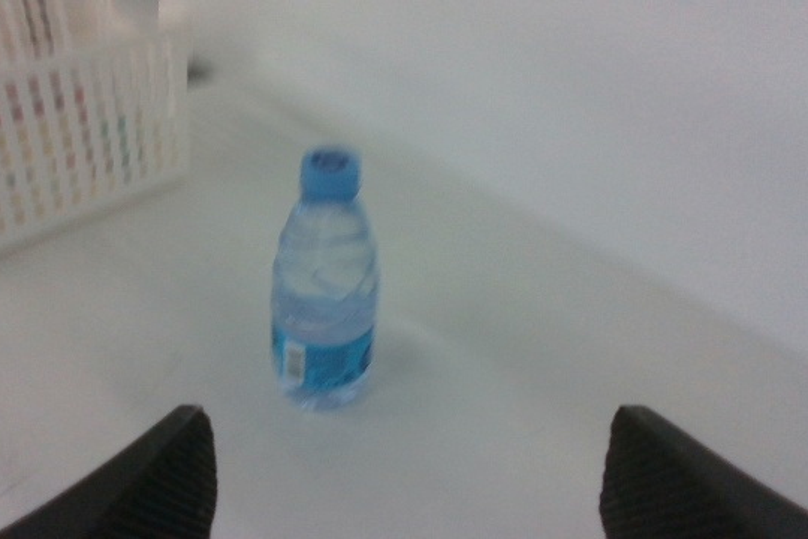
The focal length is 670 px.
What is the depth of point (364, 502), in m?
0.387
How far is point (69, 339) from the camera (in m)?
0.473
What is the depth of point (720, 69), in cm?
47.2
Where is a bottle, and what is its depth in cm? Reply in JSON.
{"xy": [326, 285], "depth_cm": 36.7}
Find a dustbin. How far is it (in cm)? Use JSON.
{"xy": [35, 135], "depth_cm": 49.4}
